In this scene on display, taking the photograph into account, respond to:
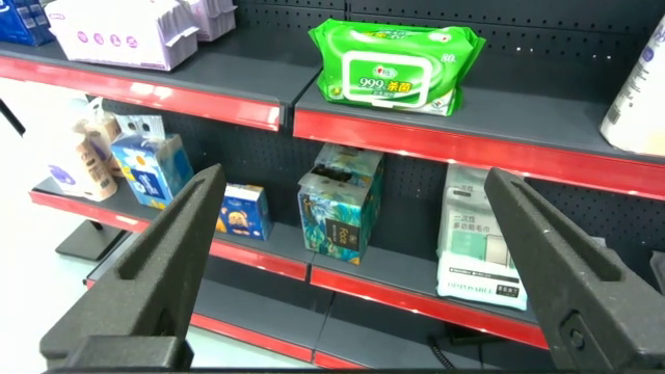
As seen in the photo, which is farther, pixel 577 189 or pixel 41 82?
pixel 577 189

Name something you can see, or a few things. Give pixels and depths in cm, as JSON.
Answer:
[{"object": "green wipes pack", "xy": [396, 62], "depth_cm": 42.8}]

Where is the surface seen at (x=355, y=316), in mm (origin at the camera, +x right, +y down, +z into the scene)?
(61, 374, 1038)

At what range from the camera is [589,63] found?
1.952 ft

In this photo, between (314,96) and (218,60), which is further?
(218,60)

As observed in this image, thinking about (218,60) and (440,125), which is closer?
(440,125)

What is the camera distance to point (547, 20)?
1.906ft

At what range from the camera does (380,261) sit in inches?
30.29

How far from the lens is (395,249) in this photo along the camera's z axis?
79.4 cm

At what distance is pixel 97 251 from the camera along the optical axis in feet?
4.215

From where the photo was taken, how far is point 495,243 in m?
0.706

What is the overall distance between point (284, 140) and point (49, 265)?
3.534 feet

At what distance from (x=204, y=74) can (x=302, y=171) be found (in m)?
0.408

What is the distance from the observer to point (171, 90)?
1.765 feet

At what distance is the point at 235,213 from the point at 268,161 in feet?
0.761

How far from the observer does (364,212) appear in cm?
67.4

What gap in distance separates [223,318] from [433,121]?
83.8 centimetres

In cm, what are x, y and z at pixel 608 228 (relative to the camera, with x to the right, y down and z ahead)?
(63.3, 8.3, 80.5)
